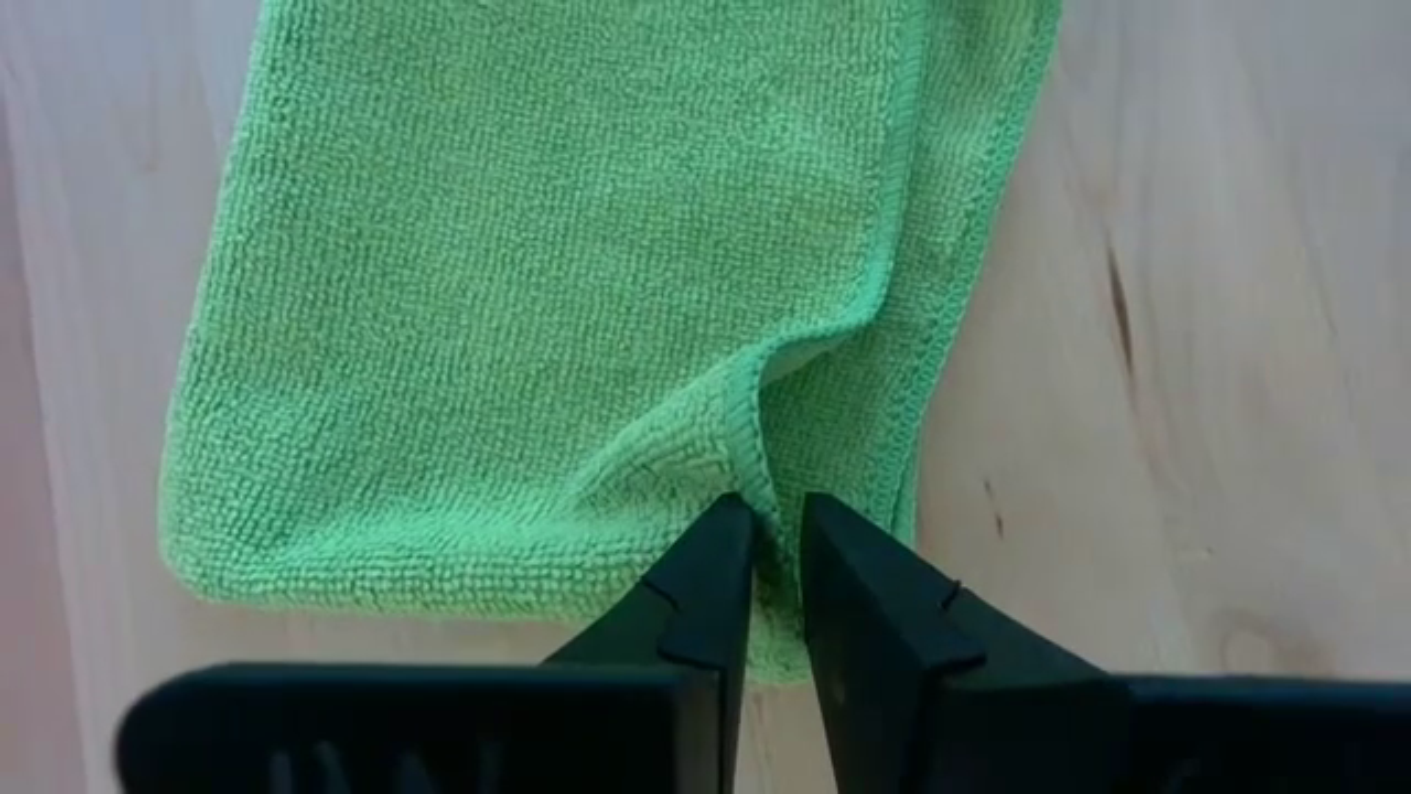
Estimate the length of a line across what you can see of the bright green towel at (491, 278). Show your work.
Actual span ~ 14.6 cm
Edges: (214, 238), (949, 345)
Span in the image = sqrt((949 - 214)**2 + (345 - 238)**2) = 743 px
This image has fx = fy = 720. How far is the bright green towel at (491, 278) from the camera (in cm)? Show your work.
Distance from the camera = focal length * actual span / span in the image = 720 * 14.6 / 743 = 14.1 cm
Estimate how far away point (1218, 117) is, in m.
0.159
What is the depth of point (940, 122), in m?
0.145
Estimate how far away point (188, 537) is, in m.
0.133
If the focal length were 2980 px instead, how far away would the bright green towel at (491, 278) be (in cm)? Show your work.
Distance from the camera = focal length * actual span / span in the image = 2980 * 14.6 / 743 = 58.6 cm
